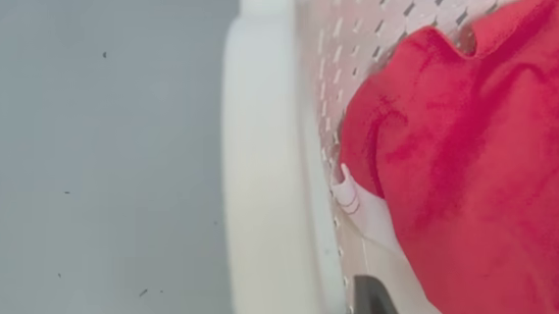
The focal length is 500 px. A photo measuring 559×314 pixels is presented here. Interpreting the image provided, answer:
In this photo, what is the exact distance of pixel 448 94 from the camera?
0.617ft

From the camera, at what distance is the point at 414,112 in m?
0.188

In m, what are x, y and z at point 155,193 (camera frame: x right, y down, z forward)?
(-0.053, 0.016, 0.219)

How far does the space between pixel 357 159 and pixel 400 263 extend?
0.048 m

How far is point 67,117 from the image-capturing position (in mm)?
229

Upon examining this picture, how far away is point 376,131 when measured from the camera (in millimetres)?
191

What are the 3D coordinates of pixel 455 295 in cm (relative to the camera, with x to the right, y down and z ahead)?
(6.6, 5.2, 17.7)

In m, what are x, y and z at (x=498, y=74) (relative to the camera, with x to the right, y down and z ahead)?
(0.084, -0.032, 0.186)

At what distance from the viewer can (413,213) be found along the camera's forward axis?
0.188 m

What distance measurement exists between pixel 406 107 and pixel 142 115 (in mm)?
116

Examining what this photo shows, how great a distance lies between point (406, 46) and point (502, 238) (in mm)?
79

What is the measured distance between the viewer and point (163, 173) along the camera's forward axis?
22.1 centimetres

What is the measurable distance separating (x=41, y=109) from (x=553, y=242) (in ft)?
0.716

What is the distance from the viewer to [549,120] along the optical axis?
181 millimetres

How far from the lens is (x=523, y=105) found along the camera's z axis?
183 mm

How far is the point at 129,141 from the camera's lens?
0.227m
